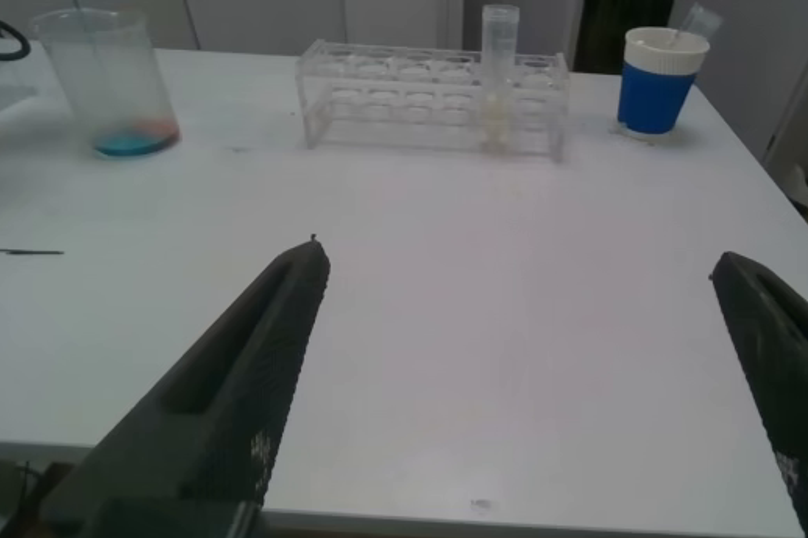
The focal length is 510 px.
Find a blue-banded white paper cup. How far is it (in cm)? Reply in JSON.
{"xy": [660, 63], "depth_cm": 46.1}
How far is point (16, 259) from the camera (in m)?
0.339
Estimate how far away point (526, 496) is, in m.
0.230
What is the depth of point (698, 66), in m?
0.472
